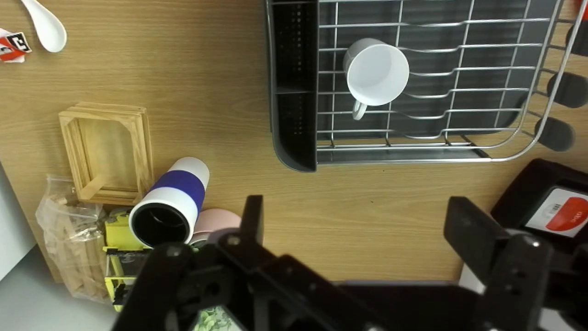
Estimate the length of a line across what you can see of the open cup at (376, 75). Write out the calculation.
Real size ≈ 7.5 cm
Endpoints: (346, 82), (409, 69)
Size in pixels = √((409 - 346)² + (82 - 69)²) = 64 px
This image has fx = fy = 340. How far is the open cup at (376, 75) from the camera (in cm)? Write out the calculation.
Distance = focal length · real size / size in pixels = 340 · 7.5 / 64 = 39.8 cm
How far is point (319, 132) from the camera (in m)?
0.534
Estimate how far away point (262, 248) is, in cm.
11.2
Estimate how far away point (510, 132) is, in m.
0.573
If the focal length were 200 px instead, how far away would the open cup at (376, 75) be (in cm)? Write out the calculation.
Distance = focal length · real size / size in pixels = 200 · 7.5 / 64 = 23.4 cm
